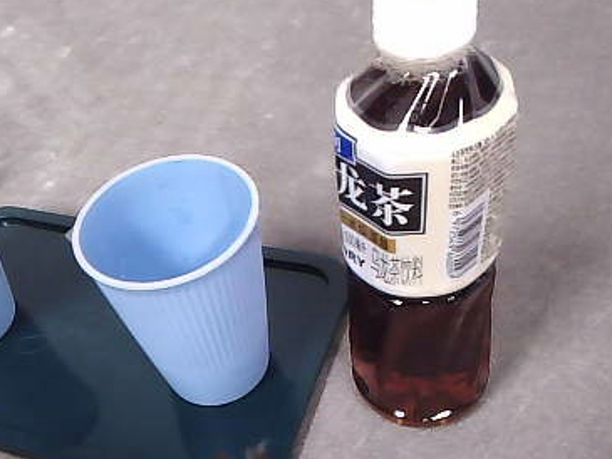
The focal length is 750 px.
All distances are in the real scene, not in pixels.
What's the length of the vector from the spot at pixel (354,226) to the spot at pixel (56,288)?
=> The straight-line distance between the spot at pixel (354,226) and the spot at pixel (56,288) is 23.8 centimetres.
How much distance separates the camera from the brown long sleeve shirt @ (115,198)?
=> I'd need a view that shows the brown long sleeve shirt, and this one doesn't.
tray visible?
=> yep
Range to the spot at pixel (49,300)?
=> The depth at the spot at pixel (49,300) is 44.1 centimetres.
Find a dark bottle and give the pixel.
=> (423,198)
